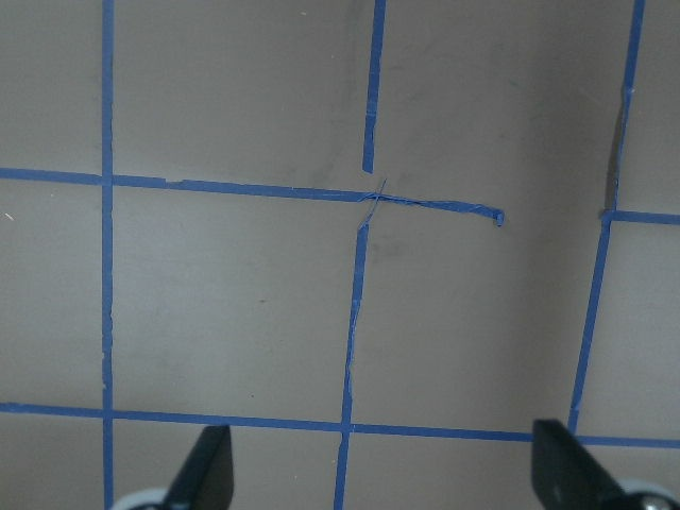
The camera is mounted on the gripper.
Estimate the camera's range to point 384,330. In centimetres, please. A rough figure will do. 49 centimetres
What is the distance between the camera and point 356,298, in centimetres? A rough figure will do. 49 centimetres
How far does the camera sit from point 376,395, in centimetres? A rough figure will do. 51 centimetres
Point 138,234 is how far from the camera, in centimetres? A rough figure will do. 47 centimetres
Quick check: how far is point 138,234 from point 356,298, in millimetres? 219 millimetres
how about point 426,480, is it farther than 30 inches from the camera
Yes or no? no
